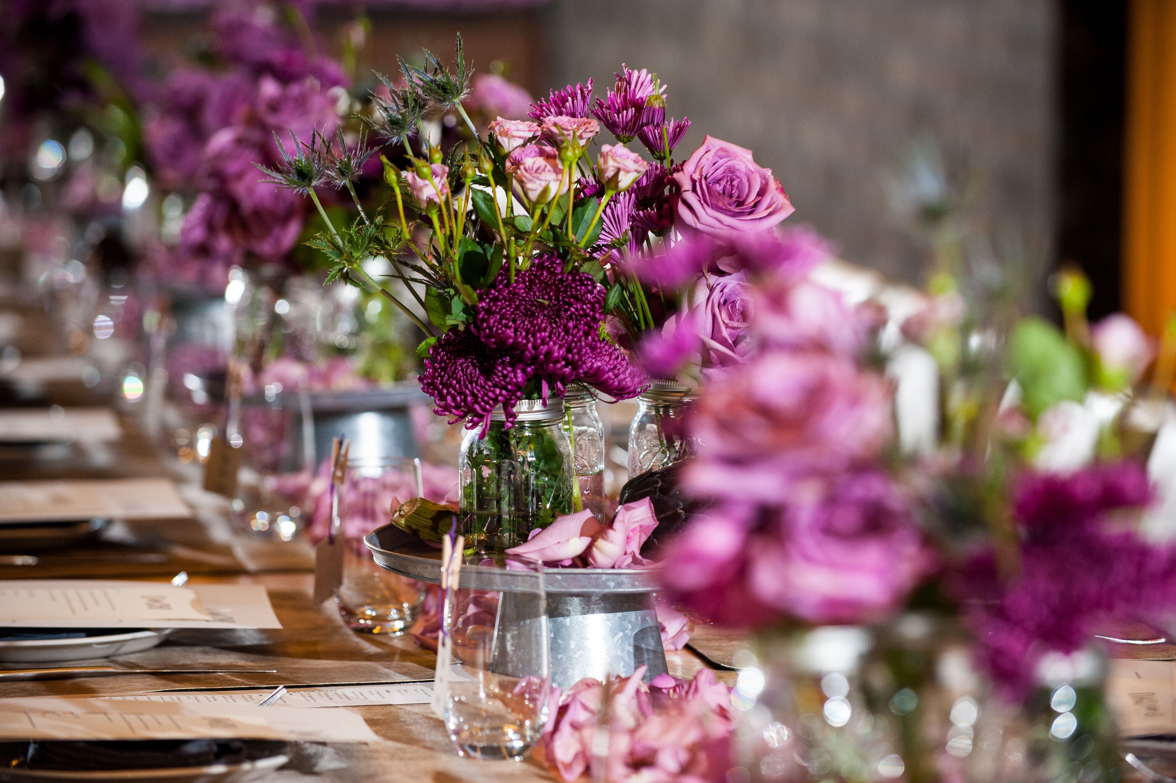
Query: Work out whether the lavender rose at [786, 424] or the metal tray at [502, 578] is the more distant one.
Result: the metal tray
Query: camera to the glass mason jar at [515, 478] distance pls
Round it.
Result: roughly 134 cm
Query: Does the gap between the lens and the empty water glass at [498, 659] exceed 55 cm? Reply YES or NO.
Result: YES
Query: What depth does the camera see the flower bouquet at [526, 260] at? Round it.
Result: roughly 132 cm
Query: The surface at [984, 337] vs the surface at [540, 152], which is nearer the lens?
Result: the surface at [984, 337]
